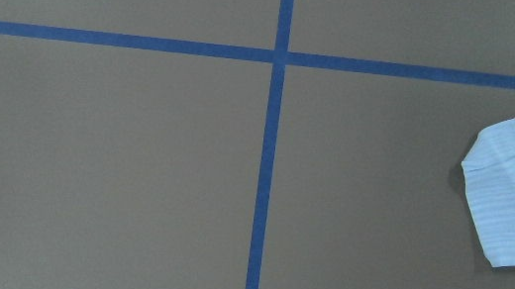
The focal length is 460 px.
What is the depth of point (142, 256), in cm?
35.9
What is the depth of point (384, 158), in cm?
34.8
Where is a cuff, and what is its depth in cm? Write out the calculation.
Pixel: (493, 193)
Endpoints: (487, 127), (487, 260)
Apparent size = 260 - 127 = 133 px
Actual size ≈ 9.9 cm
Distance = focal length * actual size / apparent size = 460 * 9.9 / 133 = 34.2 cm
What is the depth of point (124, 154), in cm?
35.8
